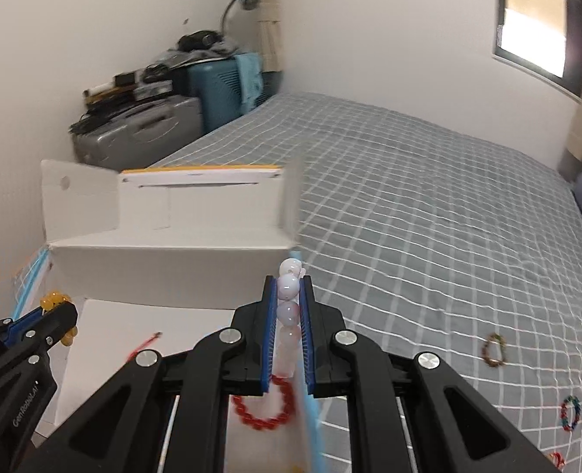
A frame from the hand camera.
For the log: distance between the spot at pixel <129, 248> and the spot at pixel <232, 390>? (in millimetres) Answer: Best guess: 260 mm.
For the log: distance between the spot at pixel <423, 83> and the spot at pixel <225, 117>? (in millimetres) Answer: Best guess: 842 mm.
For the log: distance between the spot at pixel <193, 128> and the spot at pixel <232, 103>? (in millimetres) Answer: Best guess: 206 mm.
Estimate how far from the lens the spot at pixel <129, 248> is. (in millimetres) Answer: That's 263 mm.
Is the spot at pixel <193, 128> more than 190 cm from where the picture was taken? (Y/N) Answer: N.
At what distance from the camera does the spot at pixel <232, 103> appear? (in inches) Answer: The depth is 37.8 in.
